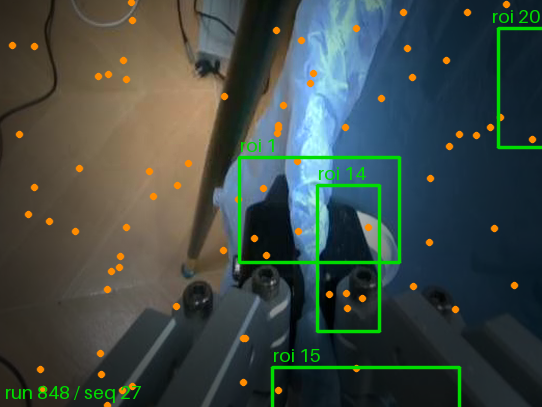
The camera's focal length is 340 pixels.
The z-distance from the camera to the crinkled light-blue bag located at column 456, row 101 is 19.1 cm.
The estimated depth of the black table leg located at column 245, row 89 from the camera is 39.0 cm.
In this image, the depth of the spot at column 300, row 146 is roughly 10.5 cm.
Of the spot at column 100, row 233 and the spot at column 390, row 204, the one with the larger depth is the spot at column 100, row 233.
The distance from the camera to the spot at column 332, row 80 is 11.0 cm.
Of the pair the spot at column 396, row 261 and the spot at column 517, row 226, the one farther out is the spot at column 396, row 261.
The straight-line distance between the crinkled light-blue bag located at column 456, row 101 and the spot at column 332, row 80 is 11.9 cm.
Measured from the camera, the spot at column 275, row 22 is 32.7 cm away.
